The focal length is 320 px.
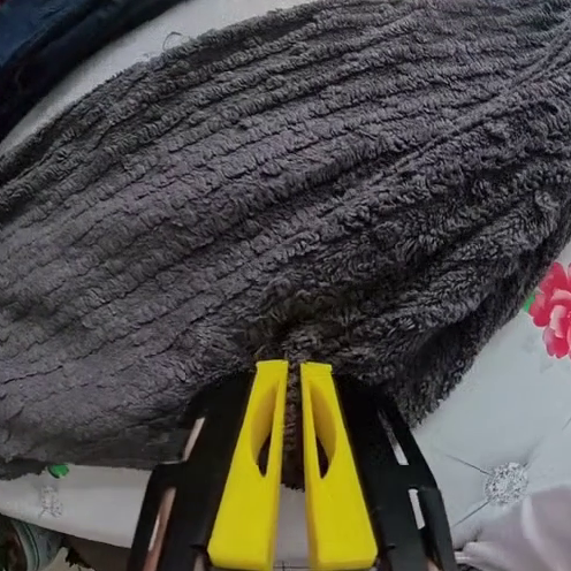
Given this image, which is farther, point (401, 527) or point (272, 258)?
point (272, 258)

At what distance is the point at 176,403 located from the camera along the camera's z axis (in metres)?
0.143

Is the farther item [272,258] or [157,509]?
[272,258]

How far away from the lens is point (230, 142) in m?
0.175

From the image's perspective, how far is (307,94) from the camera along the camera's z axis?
17.5cm

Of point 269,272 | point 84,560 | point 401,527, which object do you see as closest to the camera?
point 401,527

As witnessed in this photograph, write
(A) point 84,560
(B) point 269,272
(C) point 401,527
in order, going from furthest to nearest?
1. (A) point 84,560
2. (B) point 269,272
3. (C) point 401,527

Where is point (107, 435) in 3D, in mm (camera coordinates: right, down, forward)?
(-98, 75, 146)

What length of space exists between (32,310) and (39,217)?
0.064 m

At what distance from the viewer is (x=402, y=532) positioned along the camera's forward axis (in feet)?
0.173

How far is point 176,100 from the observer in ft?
0.608

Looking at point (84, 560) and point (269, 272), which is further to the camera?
point (84, 560)

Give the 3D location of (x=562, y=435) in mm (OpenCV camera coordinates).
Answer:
(167, 79, 134)

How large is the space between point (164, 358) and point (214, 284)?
0.044 meters

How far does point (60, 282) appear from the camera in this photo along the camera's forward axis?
17.3 cm

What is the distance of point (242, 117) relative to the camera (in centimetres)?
17.8

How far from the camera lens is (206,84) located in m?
0.185

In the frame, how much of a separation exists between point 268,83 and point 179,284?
0.420 ft

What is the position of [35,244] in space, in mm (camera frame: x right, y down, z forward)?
(-165, -36, 181)

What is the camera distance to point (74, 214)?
7.16 inches

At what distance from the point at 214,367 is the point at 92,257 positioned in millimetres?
101

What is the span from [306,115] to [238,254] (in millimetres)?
86

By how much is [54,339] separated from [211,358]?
0.105 metres
